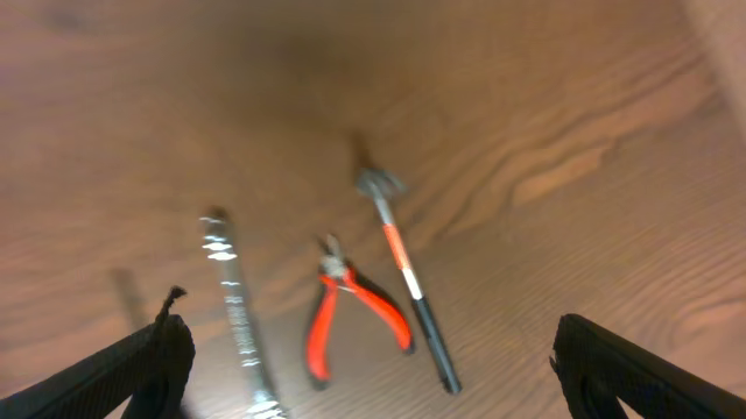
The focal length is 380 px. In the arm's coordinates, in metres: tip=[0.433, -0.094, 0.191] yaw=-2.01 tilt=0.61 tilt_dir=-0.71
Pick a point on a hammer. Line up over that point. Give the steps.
Hammer: pixel (379, 185)
Where the gripper would land: (320, 293)
Gap right in the picture ≈ 0.044 m
Gap up in the picture ≈ 0.085 m
Picture right, in the arm's axes = (cos(yaw), sin(yaw)) = (cos(-2.01), sin(-2.01)) = (-0.425, -0.905)
Picture up, in the arm's axes = (-sin(yaw), cos(yaw)) = (0.905, -0.425)
Move = gap right × picture right + gap up × picture up = 0.044 × (-0.425, -0.905) + 0.085 × (0.905, -0.425) = (0.058, -0.076) m
New position = tip + move = (0.433, -0.094) + (0.058, -0.076) = (0.491, -0.170) m
Distance to move = √(0.058² + (-0.076)²) = 0.096 m
Already lined up (within 0.02 m)? 0.096 ≥ 0.02, so no
